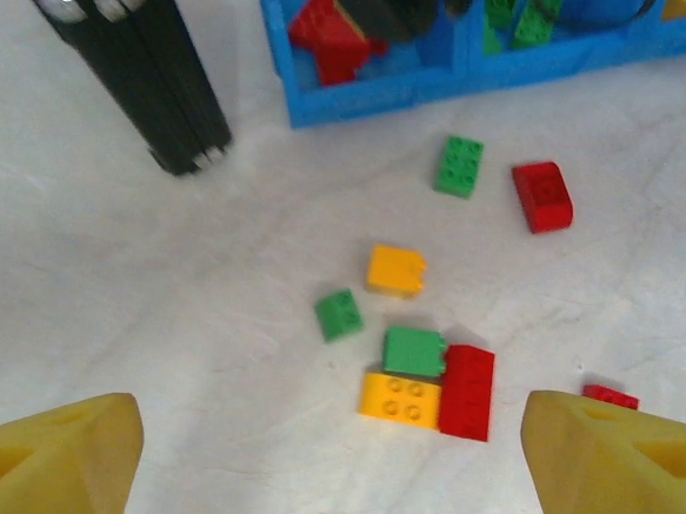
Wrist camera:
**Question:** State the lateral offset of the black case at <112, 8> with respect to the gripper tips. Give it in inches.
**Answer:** 4.5 to the left

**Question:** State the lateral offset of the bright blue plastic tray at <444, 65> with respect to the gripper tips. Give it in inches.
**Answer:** 3.9 to the right

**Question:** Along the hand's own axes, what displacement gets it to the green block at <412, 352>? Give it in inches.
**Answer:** 2.5 to the right, 5.8 down, 7.9 forward

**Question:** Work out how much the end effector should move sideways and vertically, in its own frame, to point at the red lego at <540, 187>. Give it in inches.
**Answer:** 7.1 to the right, 2.2 down

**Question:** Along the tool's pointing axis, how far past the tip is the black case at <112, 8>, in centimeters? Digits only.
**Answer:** 20.4

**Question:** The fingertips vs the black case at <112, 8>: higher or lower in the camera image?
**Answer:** lower

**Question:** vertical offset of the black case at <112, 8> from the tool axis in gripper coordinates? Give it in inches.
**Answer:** 3.0 up

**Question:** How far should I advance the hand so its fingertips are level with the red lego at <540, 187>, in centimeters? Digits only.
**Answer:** 29.8

